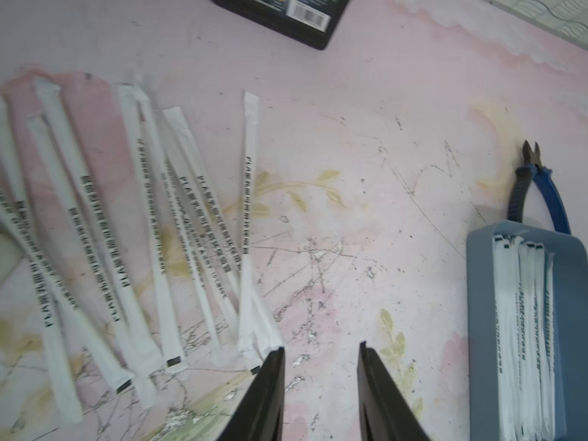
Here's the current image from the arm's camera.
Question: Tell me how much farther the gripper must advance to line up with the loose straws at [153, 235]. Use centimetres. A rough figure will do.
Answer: 13 centimetres.

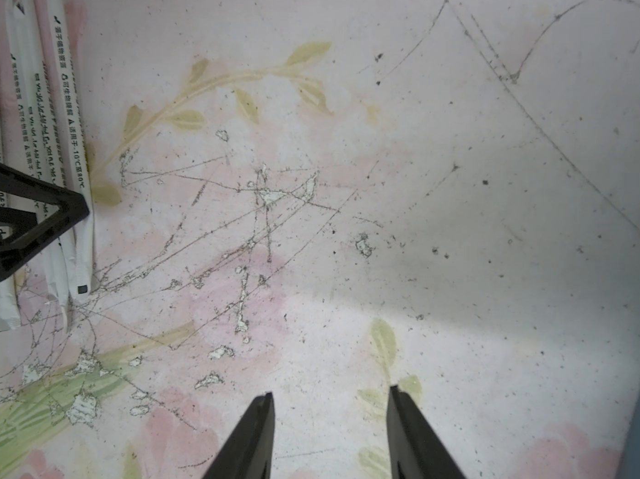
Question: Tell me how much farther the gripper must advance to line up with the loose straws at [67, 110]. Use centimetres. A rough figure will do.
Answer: 18 centimetres.

